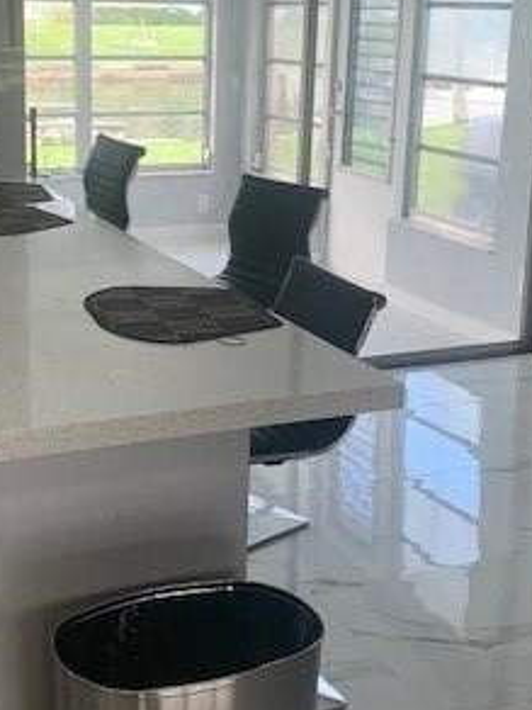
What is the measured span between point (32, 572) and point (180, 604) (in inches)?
9.7

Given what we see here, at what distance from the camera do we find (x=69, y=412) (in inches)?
64.6

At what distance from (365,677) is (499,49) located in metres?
3.40

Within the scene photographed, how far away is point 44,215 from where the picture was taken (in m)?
3.25

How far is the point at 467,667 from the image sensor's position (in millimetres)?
2879

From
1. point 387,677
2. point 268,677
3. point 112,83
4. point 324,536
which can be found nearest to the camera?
point 268,677

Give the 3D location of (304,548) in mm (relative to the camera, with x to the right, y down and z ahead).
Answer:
(110, 567, 3435)

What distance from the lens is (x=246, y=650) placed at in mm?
1925

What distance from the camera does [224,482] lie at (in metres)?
1.97

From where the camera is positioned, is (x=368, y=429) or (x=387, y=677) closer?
(x=387, y=677)

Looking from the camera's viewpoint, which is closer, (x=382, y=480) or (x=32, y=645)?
(x=32, y=645)

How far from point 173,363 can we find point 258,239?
1.49 m

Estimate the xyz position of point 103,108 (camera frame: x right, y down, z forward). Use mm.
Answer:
(-648, -983, 4446)

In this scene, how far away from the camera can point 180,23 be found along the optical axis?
460 cm

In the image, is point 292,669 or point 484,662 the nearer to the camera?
point 292,669

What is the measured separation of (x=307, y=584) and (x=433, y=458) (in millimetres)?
1139

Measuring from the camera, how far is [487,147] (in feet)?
17.8

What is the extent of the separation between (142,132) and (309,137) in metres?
0.71

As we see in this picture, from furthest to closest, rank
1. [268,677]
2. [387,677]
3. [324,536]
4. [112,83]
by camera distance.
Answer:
[112,83] → [324,536] → [387,677] → [268,677]

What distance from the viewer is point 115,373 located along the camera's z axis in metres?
1.83

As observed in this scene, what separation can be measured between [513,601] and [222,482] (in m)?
1.51

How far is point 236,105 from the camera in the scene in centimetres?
481

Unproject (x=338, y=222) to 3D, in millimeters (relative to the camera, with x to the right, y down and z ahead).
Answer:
(357, -658, 5645)
